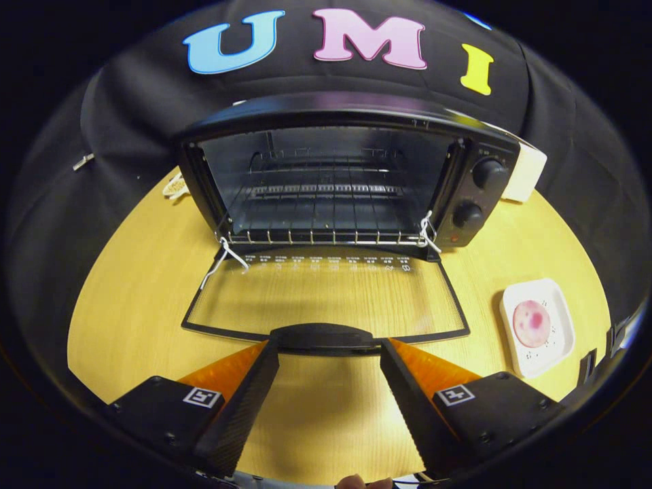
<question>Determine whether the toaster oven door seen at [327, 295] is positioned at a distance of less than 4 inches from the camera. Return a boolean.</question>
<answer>False</answer>
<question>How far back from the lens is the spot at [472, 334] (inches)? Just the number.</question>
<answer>7.9</answer>
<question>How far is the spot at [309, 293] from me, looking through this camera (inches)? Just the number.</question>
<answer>9.7</answer>
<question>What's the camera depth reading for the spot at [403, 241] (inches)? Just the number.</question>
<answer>9.2</answer>
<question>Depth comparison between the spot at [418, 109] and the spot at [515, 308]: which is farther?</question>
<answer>spot at [515, 308]</answer>
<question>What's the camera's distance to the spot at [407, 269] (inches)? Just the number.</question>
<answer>10.6</answer>
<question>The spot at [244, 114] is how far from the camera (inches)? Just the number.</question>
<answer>5.8</answer>
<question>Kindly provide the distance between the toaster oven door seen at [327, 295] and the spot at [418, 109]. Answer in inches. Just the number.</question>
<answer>9.9</answer>
